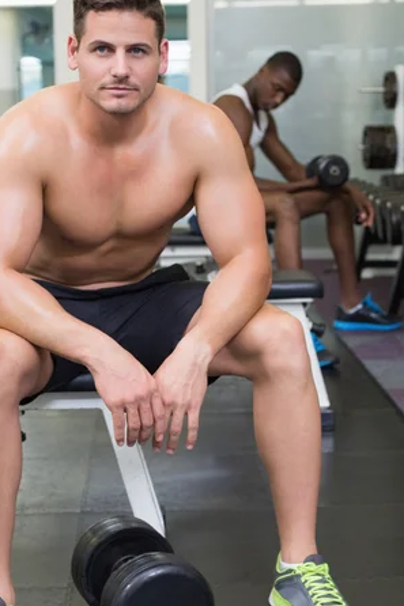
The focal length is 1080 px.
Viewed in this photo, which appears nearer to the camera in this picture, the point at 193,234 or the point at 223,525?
the point at 223,525

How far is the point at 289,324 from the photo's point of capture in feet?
5.37

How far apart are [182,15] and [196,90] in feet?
1.35

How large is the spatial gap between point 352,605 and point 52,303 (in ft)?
2.23

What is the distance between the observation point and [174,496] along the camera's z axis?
2.30 meters

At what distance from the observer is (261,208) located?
174cm

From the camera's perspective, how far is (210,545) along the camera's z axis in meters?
2.00

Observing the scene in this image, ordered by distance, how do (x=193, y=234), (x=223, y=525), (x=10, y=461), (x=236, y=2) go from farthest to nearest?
1. (x=236, y=2)
2. (x=193, y=234)
3. (x=223, y=525)
4. (x=10, y=461)

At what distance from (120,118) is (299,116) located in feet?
14.5

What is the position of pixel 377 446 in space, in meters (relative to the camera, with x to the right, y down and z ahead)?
(0.43, 0.35, 2.67)

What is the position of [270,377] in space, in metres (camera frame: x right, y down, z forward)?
(0.10, 0.11, 1.63)

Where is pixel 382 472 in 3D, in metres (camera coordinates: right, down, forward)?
(0.41, 0.38, 2.45)

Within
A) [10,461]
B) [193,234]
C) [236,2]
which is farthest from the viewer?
[236,2]

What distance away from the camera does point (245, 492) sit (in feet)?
7.63

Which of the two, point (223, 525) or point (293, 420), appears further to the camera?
point (223, 525)

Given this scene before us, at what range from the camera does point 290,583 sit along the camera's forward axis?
1.65 meters

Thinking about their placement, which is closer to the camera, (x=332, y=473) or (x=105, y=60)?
(x=105, y=60)

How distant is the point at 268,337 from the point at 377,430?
50.4 inches

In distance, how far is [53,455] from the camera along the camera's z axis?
105 inches

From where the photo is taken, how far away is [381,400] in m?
3.13

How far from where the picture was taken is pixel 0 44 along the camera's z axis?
6.37 meters

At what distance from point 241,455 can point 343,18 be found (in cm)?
386

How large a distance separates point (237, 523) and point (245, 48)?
13.8ft
